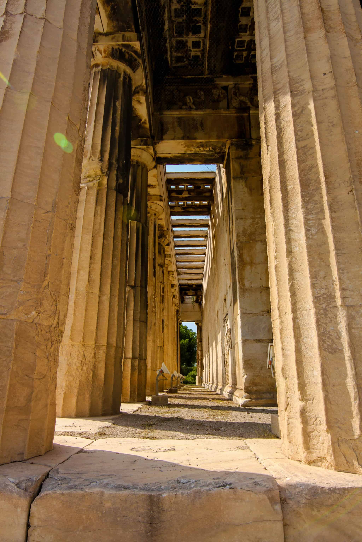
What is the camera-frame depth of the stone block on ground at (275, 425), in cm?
398.6
